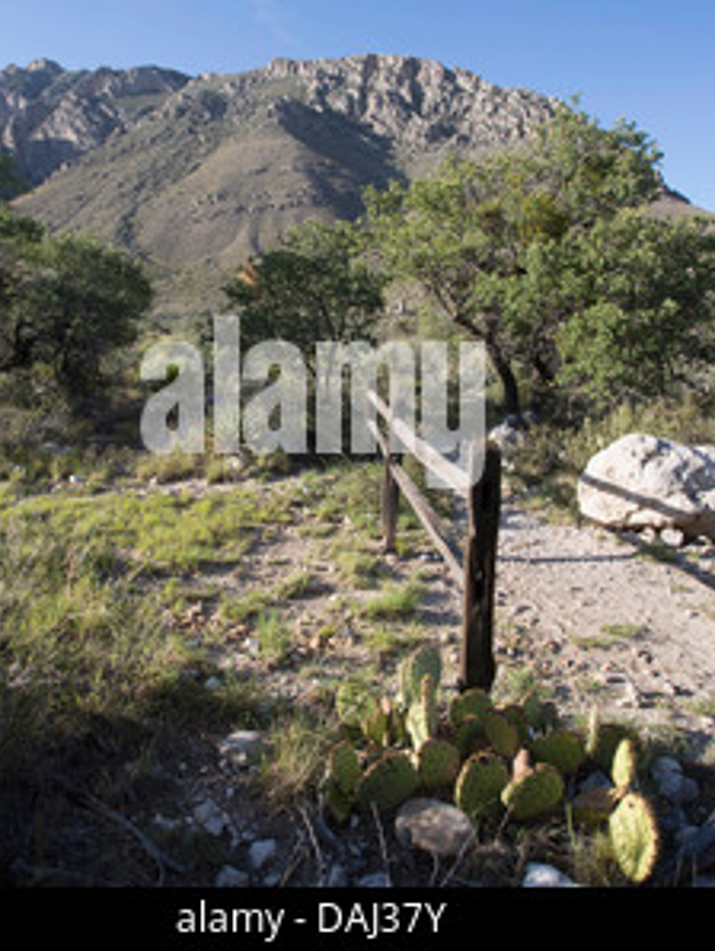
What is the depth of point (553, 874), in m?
2.301
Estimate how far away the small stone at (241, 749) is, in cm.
307.2
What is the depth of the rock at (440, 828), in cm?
247.7
